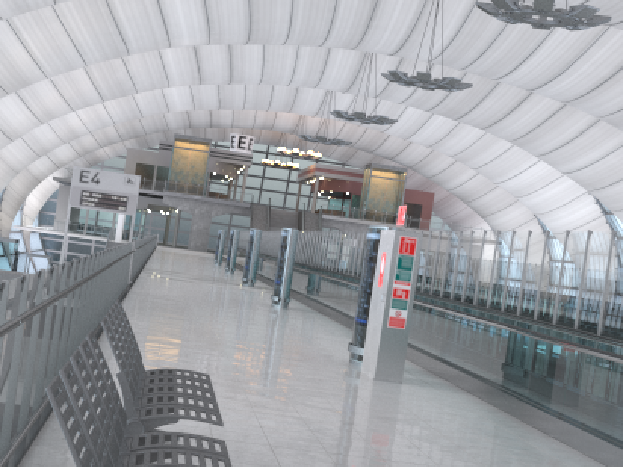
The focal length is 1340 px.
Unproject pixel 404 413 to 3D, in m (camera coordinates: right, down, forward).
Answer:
(0.90, 1.73, 12.90)

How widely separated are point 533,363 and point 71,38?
50961 mm

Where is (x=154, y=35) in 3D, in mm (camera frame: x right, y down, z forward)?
(-7455, -9433, 63941)

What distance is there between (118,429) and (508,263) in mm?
16235

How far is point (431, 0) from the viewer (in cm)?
6113

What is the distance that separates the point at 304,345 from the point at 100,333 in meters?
4.17

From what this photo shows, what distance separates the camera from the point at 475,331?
16690 mm

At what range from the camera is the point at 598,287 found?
16994 mm

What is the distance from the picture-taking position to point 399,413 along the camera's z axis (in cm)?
1285

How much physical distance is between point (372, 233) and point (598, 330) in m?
3.24

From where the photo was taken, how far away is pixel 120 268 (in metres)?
23.9

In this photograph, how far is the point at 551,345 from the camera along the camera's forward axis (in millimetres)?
13459

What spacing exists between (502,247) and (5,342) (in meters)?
15.8

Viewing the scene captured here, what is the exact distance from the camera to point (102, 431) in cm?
502

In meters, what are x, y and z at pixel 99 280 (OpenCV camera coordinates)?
(-2.56, 0.57, 16.15)

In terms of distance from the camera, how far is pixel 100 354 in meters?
6.25

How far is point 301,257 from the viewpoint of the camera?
53.9 meters
